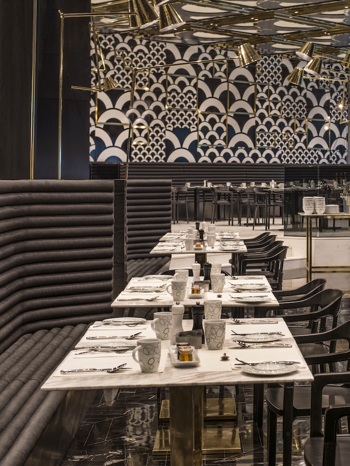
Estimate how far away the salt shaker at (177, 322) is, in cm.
358.2
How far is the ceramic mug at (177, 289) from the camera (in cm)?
473.1
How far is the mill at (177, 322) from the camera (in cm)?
358.2
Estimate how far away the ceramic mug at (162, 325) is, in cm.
357.5
